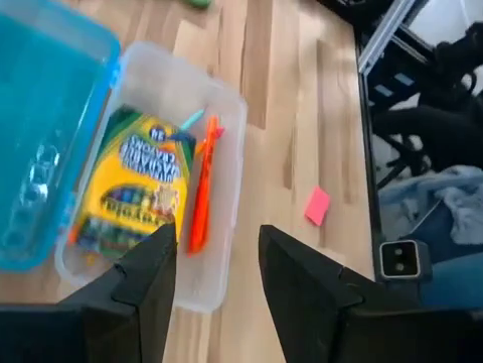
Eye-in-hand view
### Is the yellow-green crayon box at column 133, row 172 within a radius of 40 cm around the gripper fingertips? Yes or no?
Yes.

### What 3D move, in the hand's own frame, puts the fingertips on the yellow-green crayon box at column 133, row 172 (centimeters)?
5.6 cm to the left, 2.1 cm down and 13.8 cm forward.

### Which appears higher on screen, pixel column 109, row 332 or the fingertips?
The fingertips.

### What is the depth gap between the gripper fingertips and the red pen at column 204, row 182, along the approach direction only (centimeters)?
19.1 cm.

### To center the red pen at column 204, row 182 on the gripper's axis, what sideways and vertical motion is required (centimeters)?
0.1 cm to the left and 4.6 cm down.

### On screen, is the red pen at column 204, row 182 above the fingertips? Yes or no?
Yes.

